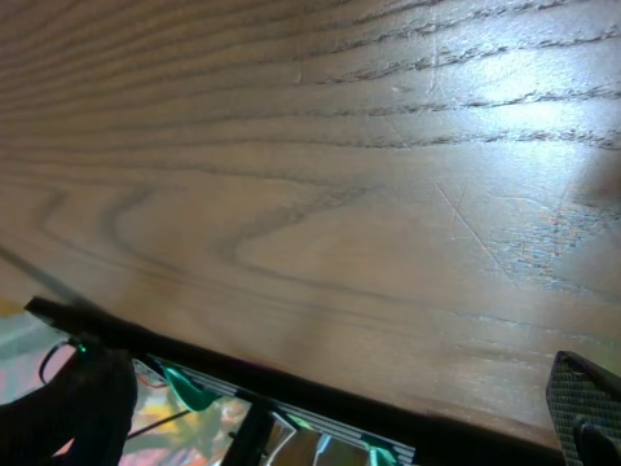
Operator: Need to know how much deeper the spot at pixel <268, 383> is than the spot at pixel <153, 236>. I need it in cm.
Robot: 11.5 cm
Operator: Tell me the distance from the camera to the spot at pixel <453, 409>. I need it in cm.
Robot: 23.5 cm
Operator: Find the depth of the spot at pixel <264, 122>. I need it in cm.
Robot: 12.3 cm
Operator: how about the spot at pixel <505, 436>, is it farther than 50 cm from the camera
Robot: No
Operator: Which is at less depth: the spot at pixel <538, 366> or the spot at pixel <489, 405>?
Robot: The spot at pixel <538, 366>
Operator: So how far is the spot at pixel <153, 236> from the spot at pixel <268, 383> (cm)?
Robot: 17.5 cm
